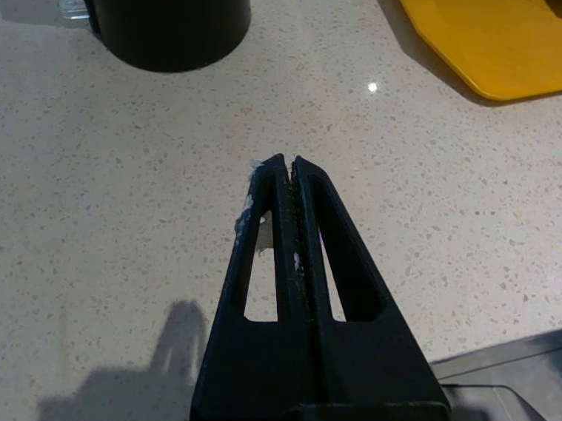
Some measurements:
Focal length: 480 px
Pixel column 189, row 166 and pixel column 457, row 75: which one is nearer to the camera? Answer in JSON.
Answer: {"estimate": "pixel column 189, row 166"}
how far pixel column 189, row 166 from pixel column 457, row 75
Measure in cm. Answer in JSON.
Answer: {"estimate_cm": 23.2}
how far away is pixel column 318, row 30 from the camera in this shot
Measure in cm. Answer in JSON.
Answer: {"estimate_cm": 41.5}
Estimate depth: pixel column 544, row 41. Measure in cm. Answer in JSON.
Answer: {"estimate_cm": 42.6}
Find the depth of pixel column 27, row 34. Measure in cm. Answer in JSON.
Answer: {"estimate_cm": 38.6}
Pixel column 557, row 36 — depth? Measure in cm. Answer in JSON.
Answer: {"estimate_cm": 42.9}
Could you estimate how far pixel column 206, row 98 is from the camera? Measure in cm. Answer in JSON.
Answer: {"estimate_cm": 37.3}
